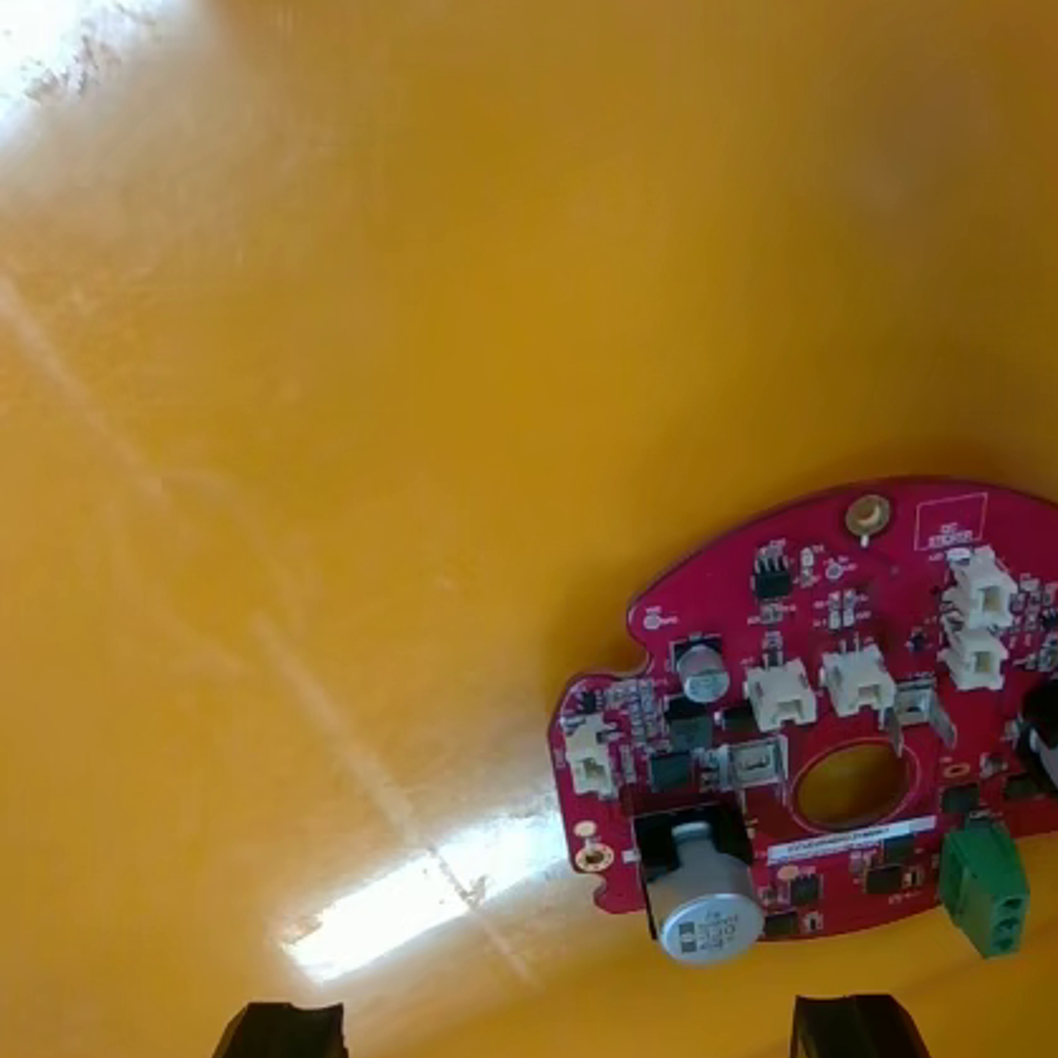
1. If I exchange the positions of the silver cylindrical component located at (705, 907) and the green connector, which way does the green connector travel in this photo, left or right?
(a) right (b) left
b
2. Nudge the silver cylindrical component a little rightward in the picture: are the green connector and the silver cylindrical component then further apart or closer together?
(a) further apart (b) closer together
b
